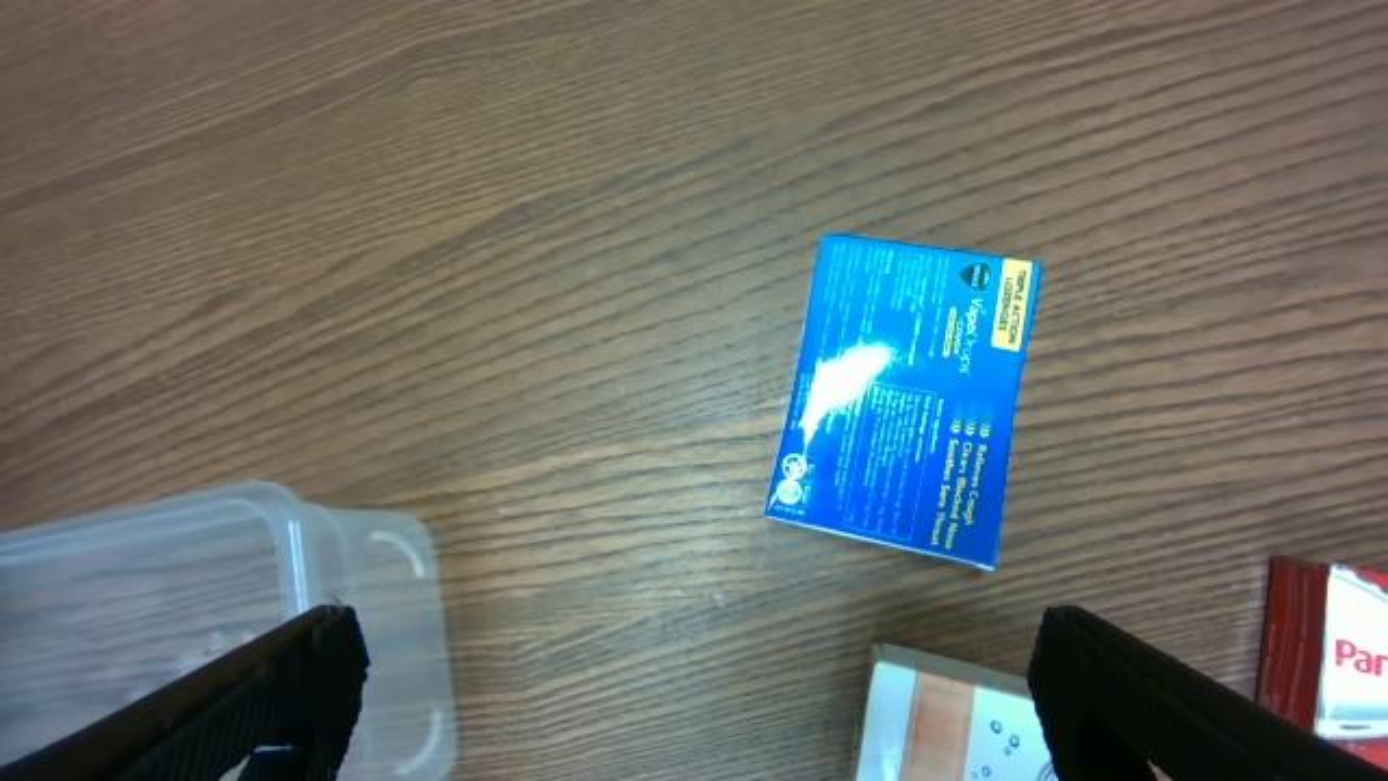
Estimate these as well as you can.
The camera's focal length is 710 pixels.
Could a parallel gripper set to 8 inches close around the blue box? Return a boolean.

True

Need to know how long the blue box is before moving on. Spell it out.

Four inches

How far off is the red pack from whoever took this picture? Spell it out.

Nine inches

